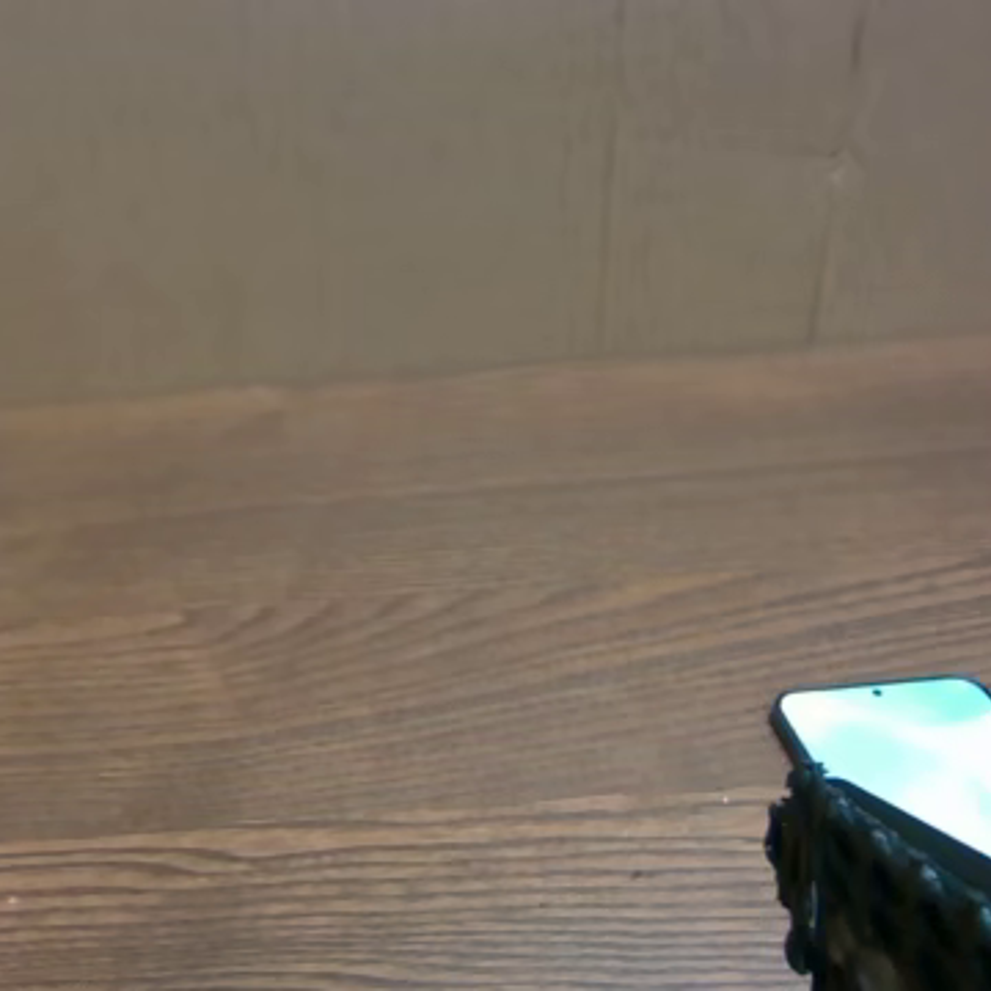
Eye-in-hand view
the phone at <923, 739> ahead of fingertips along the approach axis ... 16.1 centimeters.
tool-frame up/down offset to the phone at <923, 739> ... Down by 13.1 centimeters.
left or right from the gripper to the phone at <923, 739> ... Right.
